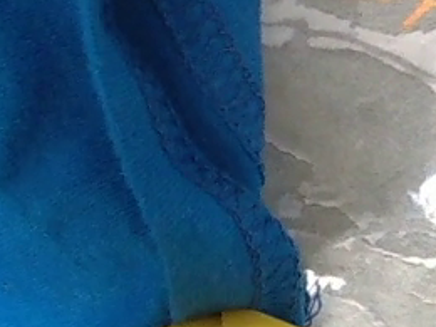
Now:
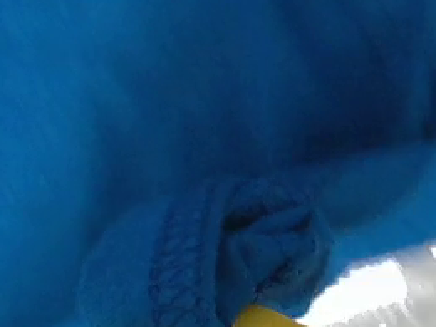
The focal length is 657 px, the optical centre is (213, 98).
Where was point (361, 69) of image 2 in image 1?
out of view
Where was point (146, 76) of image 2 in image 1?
out of view
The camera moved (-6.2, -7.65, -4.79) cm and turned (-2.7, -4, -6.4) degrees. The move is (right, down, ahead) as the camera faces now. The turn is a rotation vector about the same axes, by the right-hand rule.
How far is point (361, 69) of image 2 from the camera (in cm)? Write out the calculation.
Match in image 1: out of view, so can't triangulate
Depth by eye: about 12.9 cm
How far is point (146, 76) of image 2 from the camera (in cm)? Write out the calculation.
Match in image 1: out of view, so can't triangulate
Depth by eye: about 13.4 cm
